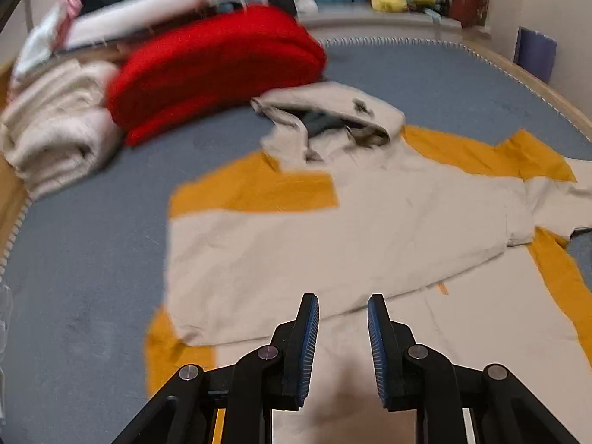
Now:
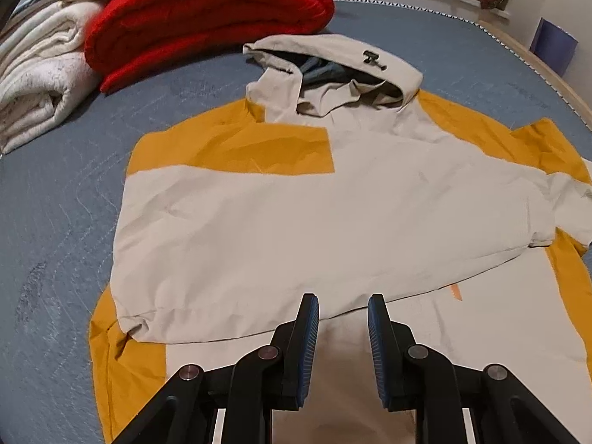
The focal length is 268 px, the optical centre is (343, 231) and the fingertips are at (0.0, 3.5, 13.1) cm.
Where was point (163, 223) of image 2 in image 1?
[208, 255]
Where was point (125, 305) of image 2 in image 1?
[179, 319]
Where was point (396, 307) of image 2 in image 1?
[395, 304]
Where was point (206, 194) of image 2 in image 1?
[241, 230]
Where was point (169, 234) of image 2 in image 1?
[214, 263]
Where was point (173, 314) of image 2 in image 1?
[221, 322]
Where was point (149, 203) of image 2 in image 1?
[193, 240]
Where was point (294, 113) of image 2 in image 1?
[303, 160]
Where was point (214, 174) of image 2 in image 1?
[245, 214]
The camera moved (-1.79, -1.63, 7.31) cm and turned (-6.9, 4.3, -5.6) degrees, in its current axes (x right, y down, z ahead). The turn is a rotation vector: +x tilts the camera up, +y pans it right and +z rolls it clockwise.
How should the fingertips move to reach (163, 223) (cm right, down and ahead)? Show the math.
Match in image 1: (208, 255)
Lens distortion: too large to triangulate
Depth ≈ 21.5 cm
Right of the camera ≈ -17.3 cm
Down from the camera ≈ -0.8 cm
From the fingertips = (right, down, depth) − fingertips = (-17.3, -0.8, 21.5) − (0.0, 3.5, 13.1) = (-17.3, -4.3, 8.4) cm
Between the fingers? no
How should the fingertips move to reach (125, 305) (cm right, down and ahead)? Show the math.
Match in image 1: (179, 319)
Lens distortion: too large to triangulate
Depth ≈ 17.4 cm
Right of the camera ≈ -19.7 cm
Down from the camera ≈ 6.6 cm
From the fingertips = (right, down, depth) − fingertips = (-19.7, 6.6, 17.4) − (0.0, 3.5, 13.1) = (-19.7, 3.1, 4.3) cm
Between the fingers? no
